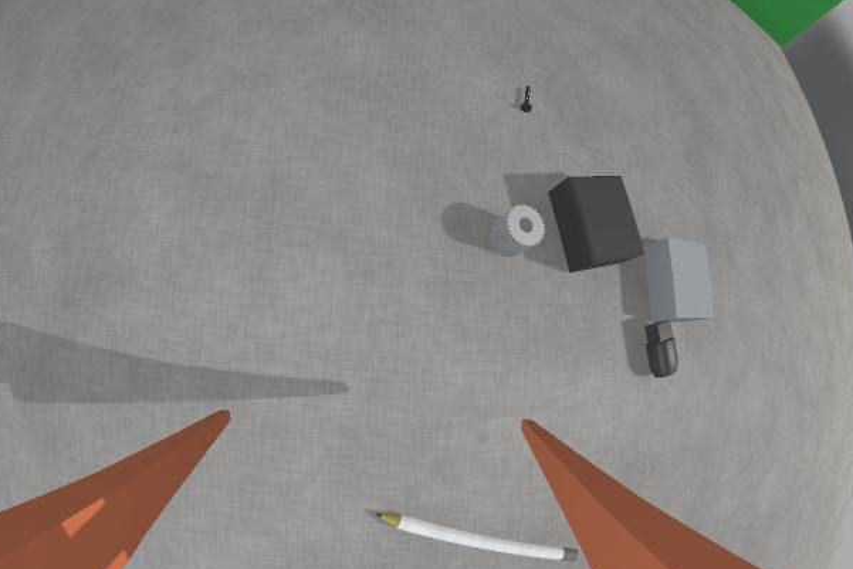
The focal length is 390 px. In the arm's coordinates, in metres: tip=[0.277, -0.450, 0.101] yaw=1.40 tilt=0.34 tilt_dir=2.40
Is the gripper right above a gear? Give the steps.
Gear: pixel (511, 234)
Where the gripper would land: (362, 411)
Error right in the image: about 0.065 m
Error up in the image: about 0.082 m
Image right, in the arm's axes = (cos(yaw), sin(yaw)) = (cos(1.40), sin(1.40)) = (0.170, 0.985)
Image up, in the arm's axes = (-sin(yaw), cos(yaw)) = (-0.985, 0.170)
Move = error right * image right + error up * image up = 0.065 * (0.170, 0.985) + 0.082 * (-0.985, 0.170) = (-0.070, 0.078) m
Goal = tip + move = (0.277, -0.450) + (-0.070, 0.078) = (0.207, -0.372) m
Length of the move = sqrt((-0.070)^2 + 0.078^2) = 0.105 m
Lined up (within 0.02 m)? 0.105 >= 0.02, so no
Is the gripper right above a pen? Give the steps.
Pen: pixel (477, 538)
Where the gripper would land: (362, 411)
Error right in the image: about 0.054 m
Error up in the image: about -0.067 m
Image right, in the arm's axes = (cos(yaw), sin(yaw)) = (cos(1.40), sin(1.40)) = (0.170, 0.985)
Image up, in the arm's axes = (-sin(yaw), cos(yaw)) = (-0.985, 0.170)
Move = error right * image right + error up * image up = 0.054 * (0.170, 0.985) + (-0.067) * (-0.985, 0.170) = (0.075, 0.042) m
Goal = tip + move = (0.277, -0.450) + (0.075, 0.042) = (0.352, -0.408) m
Length of the move = sqrt(0.075^2 + 0.042^2) = 0.086 m
Lined up (within 0.02 m)? 0.086 >= 0.02, so no
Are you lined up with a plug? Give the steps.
Plug: pixel (662, 349)
Where the gripper would land: (362, 411)
Error right in the image: about 0.169 m
Error up in the image: about 0.024 m
Image right, in the arm's axes = (cos(yaw), sin(yaw)) = (cos(1.40), sin(1.40)) = (0.170, 0.985)
Image up, in the arm's axes = (-sin(yaw), cos(yaw)) = (-0.985, 0.170)
Move = error right * image right + error up * image up = 0.169 * (0.170, 0.985) + 0.024 * (-0.985, 0.170) = (0.005, 0.171) m
Goal = tip + move = (0.277, -0.450) + (0.005, 0.171) = (0.282, -0.279) m
Length of the move = sqrt(0.005^2 + 0.171^2) = 0.171 m
Lined up (within 0.02 m)? 0.171 >= 0.02, so no
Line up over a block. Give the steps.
Block: pixel (595, 222)
Where the gripper would land: (362, 411)
Error right in the image: about 0.115 m
Error up in the image: about 0.093 m
Image right, in the arm's axes = (cos(yaw), sin(yaw)) = (cos(1.40), sin(1.40)) = (0.170, 0.985)
Image up, in the arm's axes = (-sin(yaw), cos(yaw)) = (-0.985, 0.170)
Move = error right * image right + error up * image up = 0.115 * (0.170, 0.985) + 0.093 * (-0.985, 0.170) = (-0.072, 0.129) m
Goal = tip + move = (0.277, -0.450) + (-0.072, 0.129) = (0.205, -0.321) m
Length of the move = sqrt((-0.072)^2 + 0.129^2) = 0.148 m
Lined up before the move (within 0.02 m)? 0.148 >= 0.02, so no
